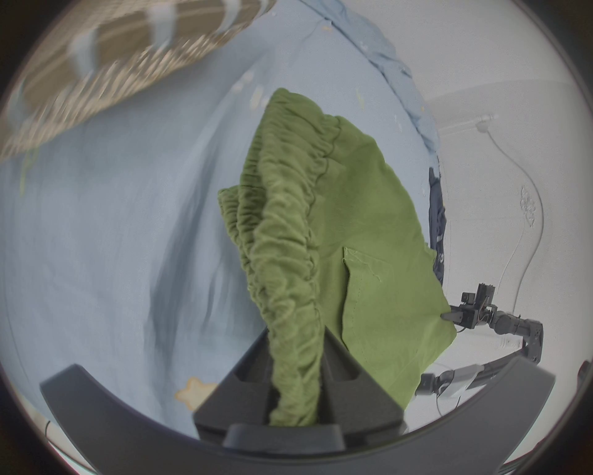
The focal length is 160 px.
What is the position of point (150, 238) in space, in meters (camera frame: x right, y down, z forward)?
(-0.081, 0.000, 0.071)

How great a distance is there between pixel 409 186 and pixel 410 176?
1.79 inches

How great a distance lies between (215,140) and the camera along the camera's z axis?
3.54 inches

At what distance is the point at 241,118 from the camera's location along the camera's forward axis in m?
0.099

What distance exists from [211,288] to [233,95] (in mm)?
141

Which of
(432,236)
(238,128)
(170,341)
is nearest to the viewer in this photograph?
(170,341)

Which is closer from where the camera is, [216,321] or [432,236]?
[216,321]

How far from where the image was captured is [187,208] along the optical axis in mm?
83

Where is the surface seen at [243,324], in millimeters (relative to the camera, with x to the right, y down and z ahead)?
(-37, 61, 102)

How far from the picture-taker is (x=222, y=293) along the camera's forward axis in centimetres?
9.5

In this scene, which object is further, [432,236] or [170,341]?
[432,236]

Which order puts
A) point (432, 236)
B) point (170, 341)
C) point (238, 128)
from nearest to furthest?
point (170, 341) < point (238, 128) < point (432, 236)

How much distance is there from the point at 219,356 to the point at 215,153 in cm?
13.8

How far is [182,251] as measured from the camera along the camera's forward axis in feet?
0.267

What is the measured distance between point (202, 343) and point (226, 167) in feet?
0.385

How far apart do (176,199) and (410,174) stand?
1.555 ft

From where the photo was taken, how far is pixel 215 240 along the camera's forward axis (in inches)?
3.68

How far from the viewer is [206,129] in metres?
0.086

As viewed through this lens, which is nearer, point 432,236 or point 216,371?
point 216,371

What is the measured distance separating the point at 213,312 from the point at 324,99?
247 mm

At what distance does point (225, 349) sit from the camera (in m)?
0.093

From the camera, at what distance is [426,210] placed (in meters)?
0.439

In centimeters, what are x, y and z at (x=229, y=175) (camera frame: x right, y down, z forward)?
(-4.4, -4.2, 9.8)
